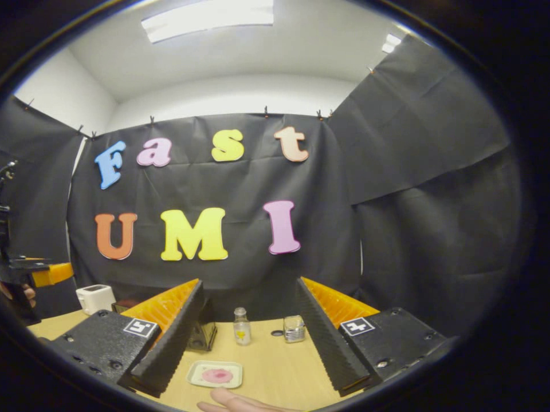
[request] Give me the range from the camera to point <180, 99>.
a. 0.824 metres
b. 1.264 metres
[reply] b
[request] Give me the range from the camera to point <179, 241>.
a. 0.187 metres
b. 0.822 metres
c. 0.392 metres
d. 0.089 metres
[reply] b
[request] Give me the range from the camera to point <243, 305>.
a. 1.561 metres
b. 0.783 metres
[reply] b
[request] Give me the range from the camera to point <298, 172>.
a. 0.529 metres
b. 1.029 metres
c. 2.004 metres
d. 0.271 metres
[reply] b
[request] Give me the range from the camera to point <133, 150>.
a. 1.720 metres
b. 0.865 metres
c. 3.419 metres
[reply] b
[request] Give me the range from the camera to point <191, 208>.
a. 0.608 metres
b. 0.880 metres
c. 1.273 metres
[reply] b
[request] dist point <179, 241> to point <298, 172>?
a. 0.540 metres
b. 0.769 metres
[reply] b
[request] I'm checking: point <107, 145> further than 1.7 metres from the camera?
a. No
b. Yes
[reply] a
